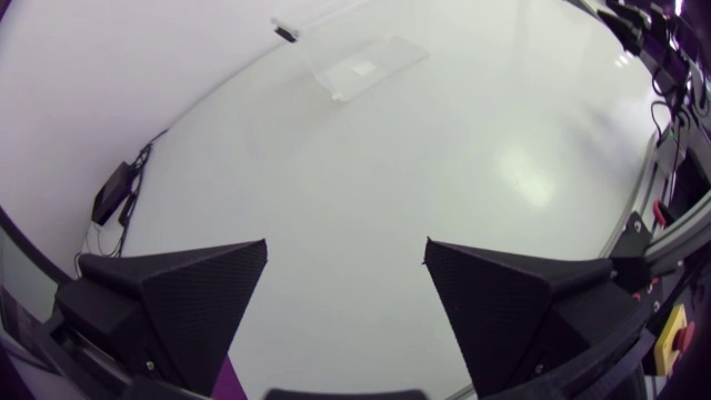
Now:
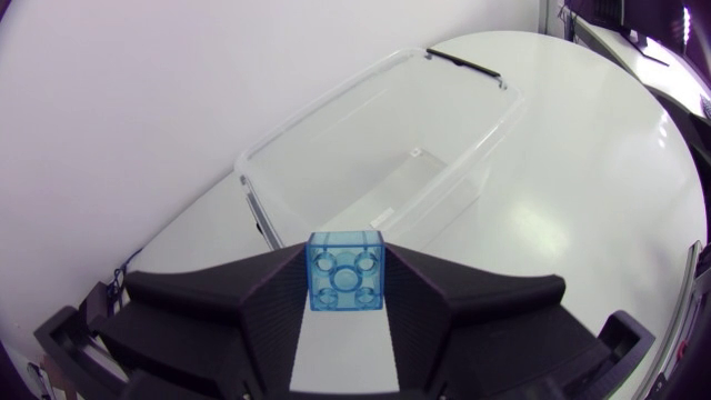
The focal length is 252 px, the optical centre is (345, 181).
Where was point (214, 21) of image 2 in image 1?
out of view
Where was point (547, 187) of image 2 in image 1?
[485, 56]
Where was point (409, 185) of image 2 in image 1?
[382, 52]
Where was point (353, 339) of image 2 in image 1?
[333, 129]
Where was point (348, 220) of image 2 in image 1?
[338, 70]
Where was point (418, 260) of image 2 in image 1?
on the gripper
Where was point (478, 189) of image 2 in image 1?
[430, 53]
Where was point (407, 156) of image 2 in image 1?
[383, 39]
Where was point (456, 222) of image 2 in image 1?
[411, 68]
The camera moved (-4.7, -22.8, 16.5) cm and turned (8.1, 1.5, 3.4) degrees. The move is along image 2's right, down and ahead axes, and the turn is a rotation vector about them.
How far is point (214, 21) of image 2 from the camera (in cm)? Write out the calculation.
Match in image 1: out of view, so can't triangulate
Estimated depth ≈ 34.7 cm
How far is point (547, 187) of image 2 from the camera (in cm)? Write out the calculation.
Match in image 1: (485, 56)
Lens distortion: too large to triangulate
Estimated depth ≈ 30.3 cm
